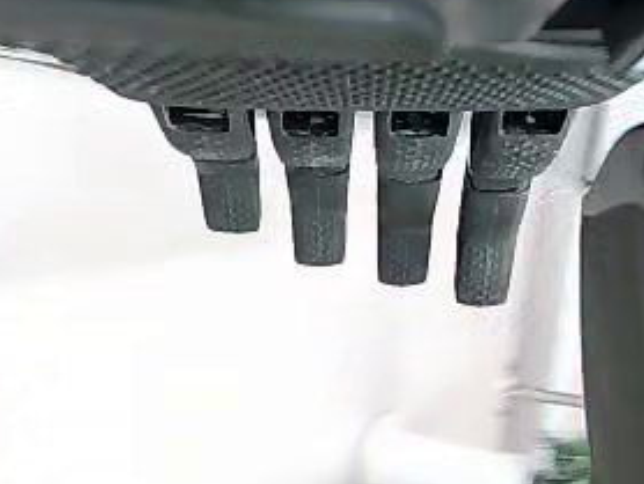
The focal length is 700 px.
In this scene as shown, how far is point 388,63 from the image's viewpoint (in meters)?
0.073

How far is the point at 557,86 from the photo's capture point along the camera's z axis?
0.078 metres

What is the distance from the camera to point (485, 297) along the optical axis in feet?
0.595

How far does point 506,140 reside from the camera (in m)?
0.122

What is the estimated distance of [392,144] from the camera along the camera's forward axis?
0.128m

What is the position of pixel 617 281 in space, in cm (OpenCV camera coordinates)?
(3.1, 0.4, 7.3)

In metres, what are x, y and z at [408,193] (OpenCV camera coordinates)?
(0.019, -0.010, 0.150)

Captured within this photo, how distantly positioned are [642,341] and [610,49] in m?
0.029

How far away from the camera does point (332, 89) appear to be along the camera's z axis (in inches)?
3.29

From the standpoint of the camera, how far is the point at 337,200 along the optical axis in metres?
0.164

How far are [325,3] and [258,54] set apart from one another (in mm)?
11

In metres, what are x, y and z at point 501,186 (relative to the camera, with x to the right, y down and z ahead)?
(0.036, -0.011, 0.141)

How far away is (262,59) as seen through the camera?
69 millimetres

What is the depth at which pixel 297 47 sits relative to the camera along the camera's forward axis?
65 mm
